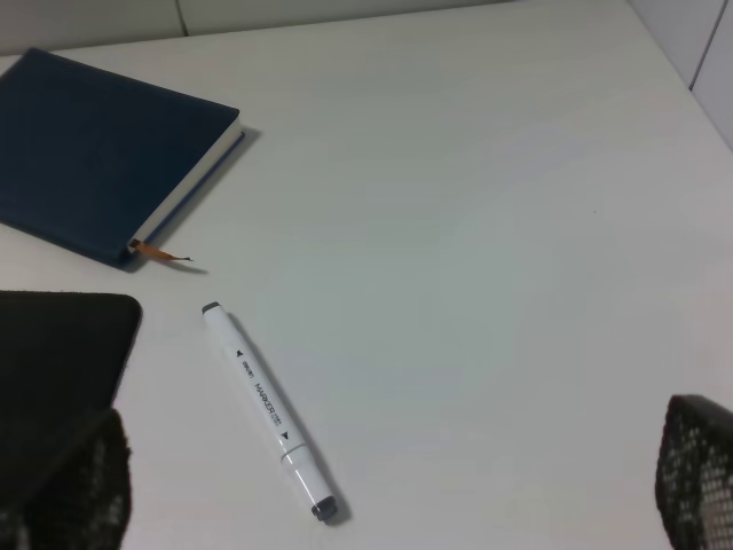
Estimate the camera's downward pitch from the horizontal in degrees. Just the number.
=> 51
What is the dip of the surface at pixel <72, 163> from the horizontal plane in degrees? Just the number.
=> 2
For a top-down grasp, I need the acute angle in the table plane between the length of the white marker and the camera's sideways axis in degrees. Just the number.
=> 59
